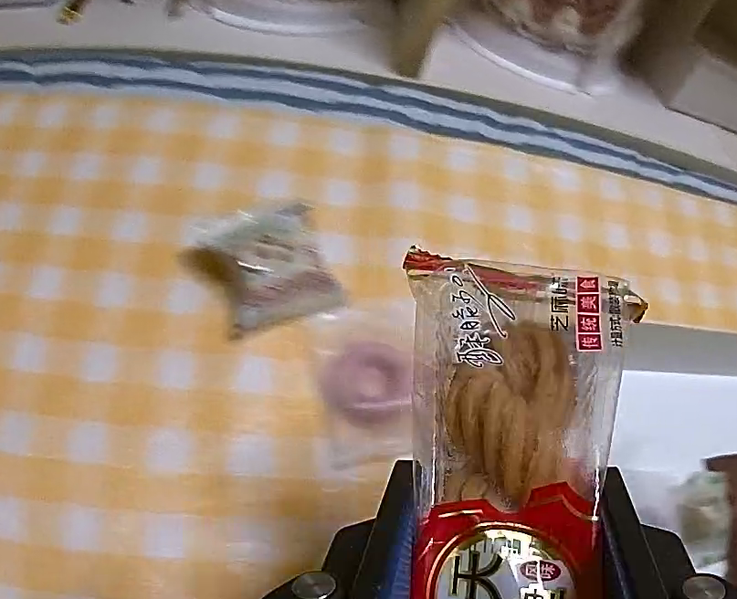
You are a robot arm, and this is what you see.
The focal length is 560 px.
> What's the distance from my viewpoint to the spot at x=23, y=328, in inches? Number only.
10.2
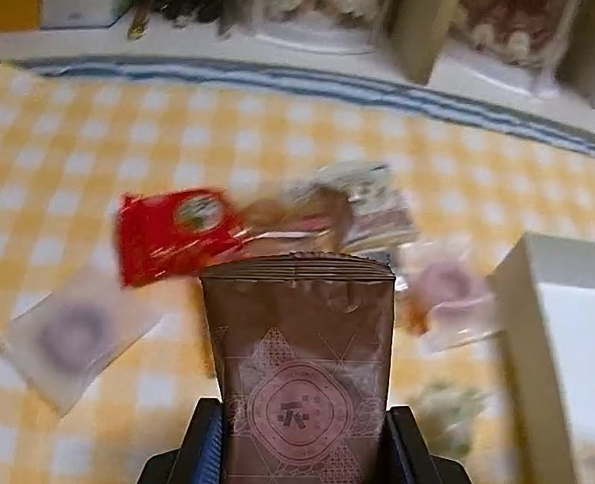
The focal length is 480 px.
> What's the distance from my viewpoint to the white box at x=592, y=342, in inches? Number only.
12.9
